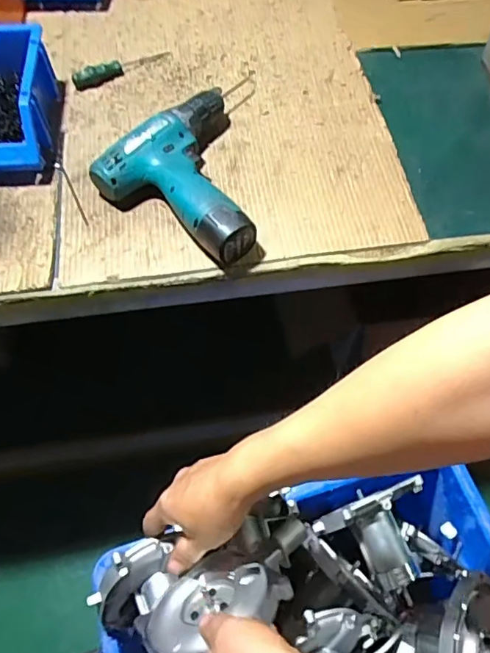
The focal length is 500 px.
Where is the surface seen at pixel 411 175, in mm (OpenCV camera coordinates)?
(193, -175, 576)

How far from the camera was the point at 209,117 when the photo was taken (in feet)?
1.885

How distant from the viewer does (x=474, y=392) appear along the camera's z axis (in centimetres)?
26.2

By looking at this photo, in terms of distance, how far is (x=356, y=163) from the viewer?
576mm

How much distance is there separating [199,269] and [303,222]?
126 millimetres

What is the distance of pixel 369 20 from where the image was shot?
2.208 feet

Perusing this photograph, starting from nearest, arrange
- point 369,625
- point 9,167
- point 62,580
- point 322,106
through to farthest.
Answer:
point 369,625 < point 9,167 < point 322,106 < point 62,580

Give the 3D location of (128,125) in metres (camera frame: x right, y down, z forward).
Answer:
(-0.139, -0.239, 0.607)

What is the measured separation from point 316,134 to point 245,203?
0.417ft

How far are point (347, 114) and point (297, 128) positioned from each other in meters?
0.065

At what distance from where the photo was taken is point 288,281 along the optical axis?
0.550 meters

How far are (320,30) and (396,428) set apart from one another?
0.567 metres

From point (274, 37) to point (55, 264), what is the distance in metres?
0.400

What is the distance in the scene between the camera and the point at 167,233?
21.43 inches

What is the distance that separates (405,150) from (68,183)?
391mm

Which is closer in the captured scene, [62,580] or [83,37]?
[83,37]

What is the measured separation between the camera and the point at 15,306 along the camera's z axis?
0.524 meters

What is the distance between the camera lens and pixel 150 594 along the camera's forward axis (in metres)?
0.466

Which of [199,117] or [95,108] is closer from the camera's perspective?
[199,117]

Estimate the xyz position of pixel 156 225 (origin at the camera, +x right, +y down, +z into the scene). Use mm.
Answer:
(-94, -109, 547)

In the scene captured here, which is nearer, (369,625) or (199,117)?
(369,625)

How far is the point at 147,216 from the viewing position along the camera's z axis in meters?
0.554

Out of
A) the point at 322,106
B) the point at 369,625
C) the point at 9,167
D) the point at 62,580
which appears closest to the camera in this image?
the point at 369,625
